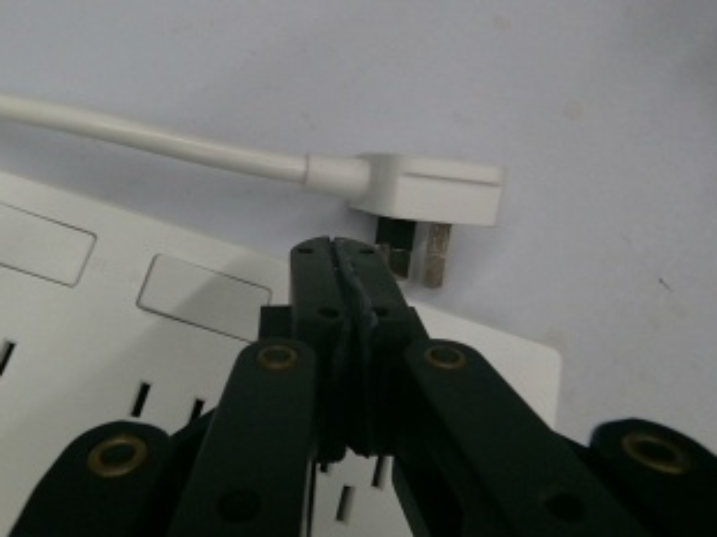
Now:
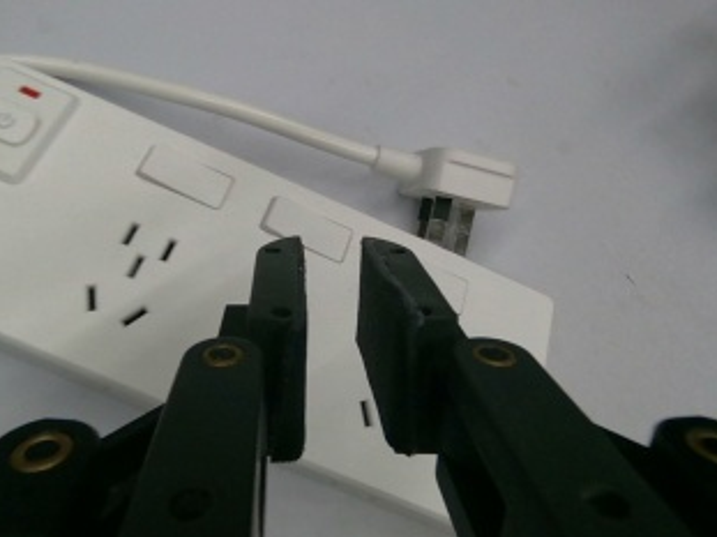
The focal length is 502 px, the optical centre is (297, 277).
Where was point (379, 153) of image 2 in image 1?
[308, 166]
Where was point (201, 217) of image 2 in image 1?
[50, 301]
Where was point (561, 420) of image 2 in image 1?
on the gripper
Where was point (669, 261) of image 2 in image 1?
[715, 251]
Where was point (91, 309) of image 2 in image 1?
out of view
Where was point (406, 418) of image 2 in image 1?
on the gripper
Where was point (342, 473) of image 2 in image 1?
out of view
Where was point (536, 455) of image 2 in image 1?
on the gripper
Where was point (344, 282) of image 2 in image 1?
hidden
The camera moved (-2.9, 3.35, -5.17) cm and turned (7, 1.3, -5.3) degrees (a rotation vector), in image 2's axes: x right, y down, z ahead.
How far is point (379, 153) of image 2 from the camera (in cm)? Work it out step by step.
In image 1: (308, 166)
Lens distortion: small
With the camera's turn undone = (308, 166) rotated by (-7, -1.3, 5.3) degrees = (304, 230)
Disparity in y = 230 - 153 = 77 px
Pixels from centre = 230 - 277 = -47 px
Depth = (focal length * move down - pixels from centre * move ahead) / disparity = (502 * 3.35 - (-47) * (-5.17)) / 77 = (1681.7 - 242.99) / 77 = 1438.71 / 77 = 18.7 cm
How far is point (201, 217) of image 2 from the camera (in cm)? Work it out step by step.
In image 1: (50, 301)
Lens distortion: small
With the camera's turn undone = (50, 301) rotated by (-7, -1.3, 5.3) degrees = (29, 340)
Disparity in x = 29 - 201 = -172 px
Pixels from centre = 29 - 297 = -268 px
Depth = (focal length * move right - pixels from centre * move ahead) / disparity = (502 * (-2.9) - (-268) * (-5.17)) / (-172) = (-1455.8 - 1385.56) / (-172) = -2841.36 / (-172) = 16.5 cm
